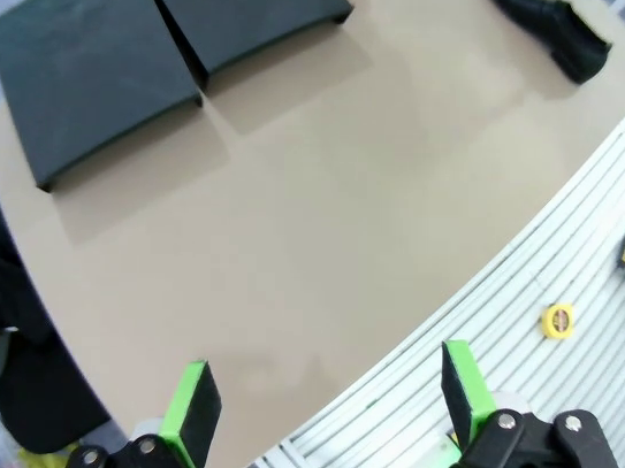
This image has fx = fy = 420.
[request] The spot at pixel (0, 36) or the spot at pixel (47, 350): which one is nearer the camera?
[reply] the spot at pixel (0, 36)
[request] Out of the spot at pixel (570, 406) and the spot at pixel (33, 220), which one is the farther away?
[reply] the spot at pixel (570, 406)
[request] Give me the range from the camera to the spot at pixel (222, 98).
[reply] 50.5 centimeters
